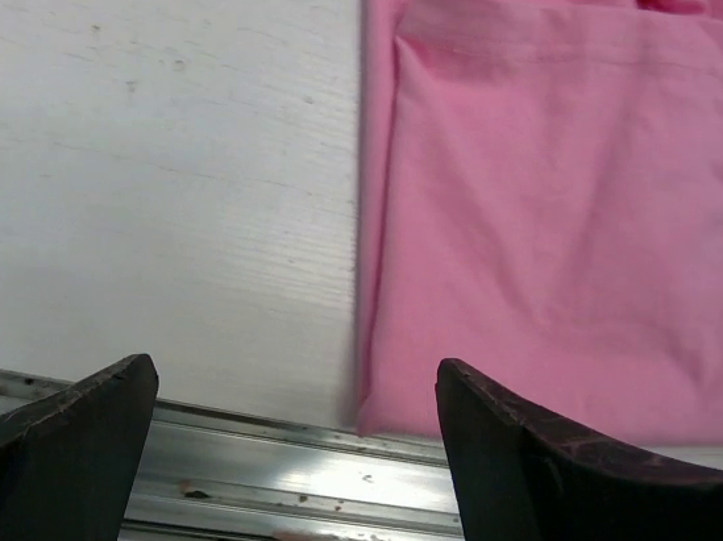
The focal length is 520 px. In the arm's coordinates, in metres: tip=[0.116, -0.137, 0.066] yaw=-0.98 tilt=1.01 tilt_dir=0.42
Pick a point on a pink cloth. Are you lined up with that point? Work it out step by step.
Pink cloth: at (551, 240)
Spot straight below the gripper: (261, 368)
Error right in the picture ≈ 0.122 m
Error up in the picture ≈ 0.055 m
Picture right, in the arm's axes = (cos(yaw), sin(yaw)) = (cos(-0.98), sin(-0.98)) = (0.557, -0.830)
Picture up, in the arm's axes = (-sin(yaw), cos(yaw)) = (0.830, 0.557)
Move = error right · picture right + error up · picture up = 0.122 · (0.557, -0.830) + 0.055 · (0.830, 0.557) = (0.114, -0.071) m
Target = tip + move = (0.116, -0.137) + (0.114, -0.071) = (0.230, -0.208) m
Length of the move = √(0.114² + (-0.071)²) = 0.134 m
Lined up (within 0.02 m)? 0.134 ≥ 0.02, so no
